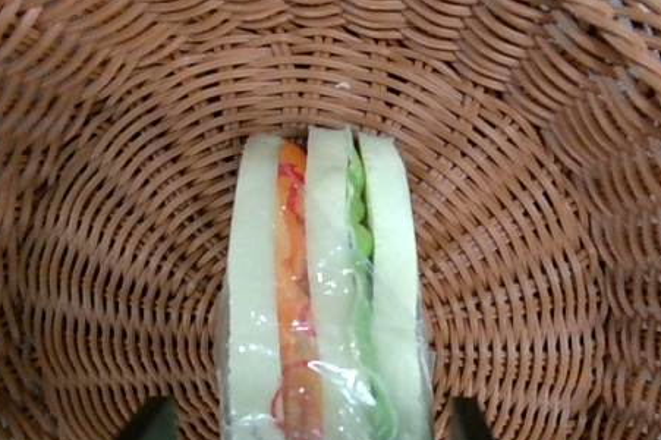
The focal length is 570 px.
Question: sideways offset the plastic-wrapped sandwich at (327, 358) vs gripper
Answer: 5 mm to the right.

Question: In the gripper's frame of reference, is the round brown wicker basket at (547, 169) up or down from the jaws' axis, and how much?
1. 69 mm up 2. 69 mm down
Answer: 1

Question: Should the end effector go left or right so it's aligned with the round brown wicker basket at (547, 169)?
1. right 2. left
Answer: 1

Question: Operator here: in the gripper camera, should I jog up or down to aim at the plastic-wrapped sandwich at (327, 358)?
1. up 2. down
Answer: 1

